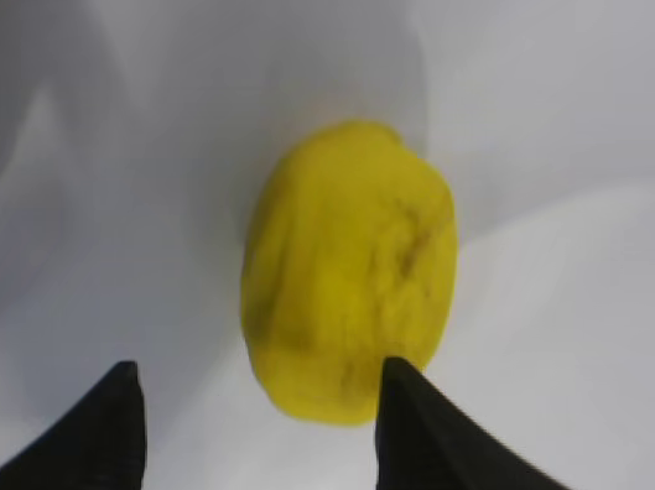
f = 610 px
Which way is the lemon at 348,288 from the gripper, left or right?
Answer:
right
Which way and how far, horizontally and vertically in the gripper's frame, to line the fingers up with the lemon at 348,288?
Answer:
right: 1.9 cm / up: 2.1 cm
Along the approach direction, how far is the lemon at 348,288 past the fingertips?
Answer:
~0.8 cm
